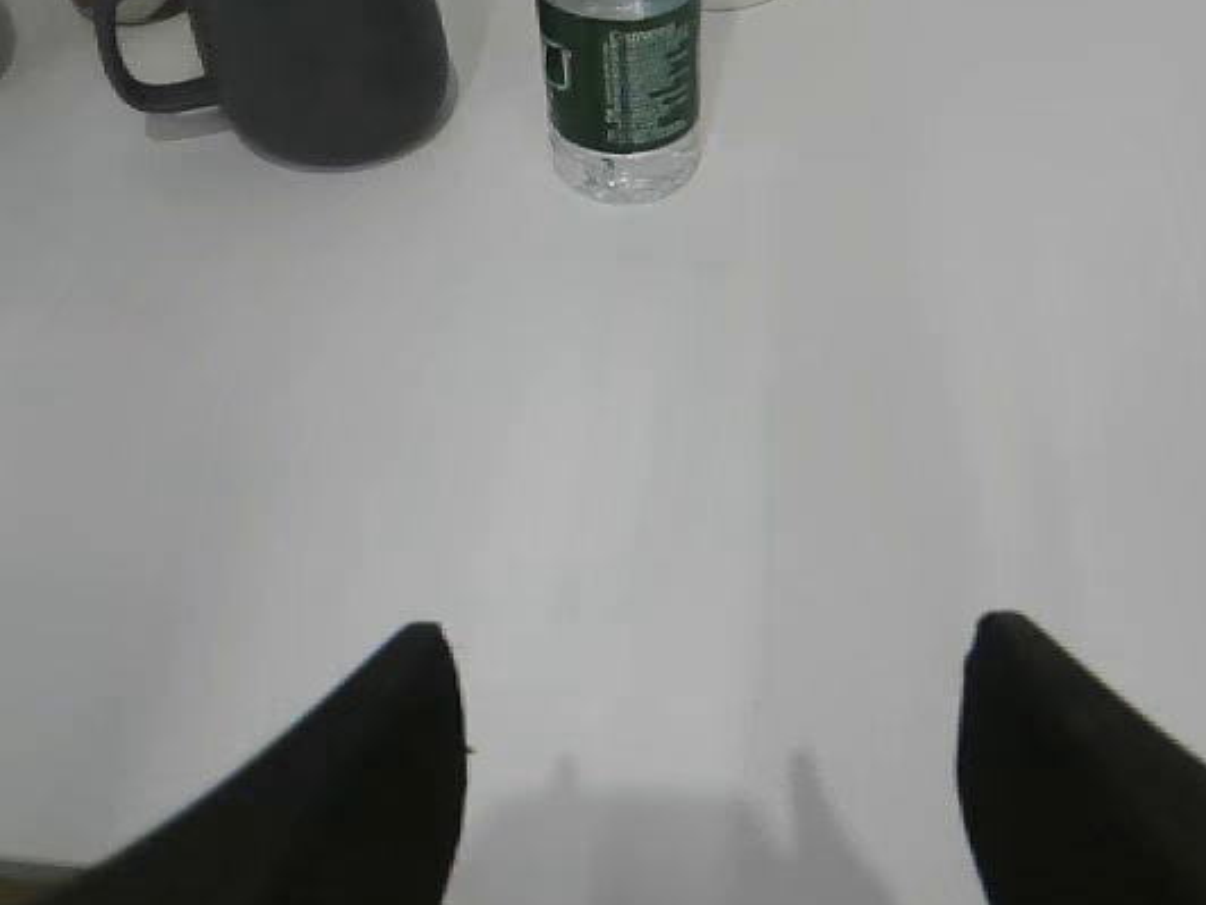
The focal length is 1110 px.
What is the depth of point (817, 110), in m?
0.446
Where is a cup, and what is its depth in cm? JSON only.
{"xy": [325, 62], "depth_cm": 38.5}
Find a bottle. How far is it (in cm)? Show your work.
Pixel: (617, 28)
Edges: (547, 87), (699, 87)
Size in the image = 699 - 547 = 152 px
Physical size ≈ 5.2 cm
Distance from the camera = focal length * physical size / size in the image = 1110 * 5.2 / 152 = 38.0 cm
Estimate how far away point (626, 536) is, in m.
0.327
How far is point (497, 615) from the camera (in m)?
0.311
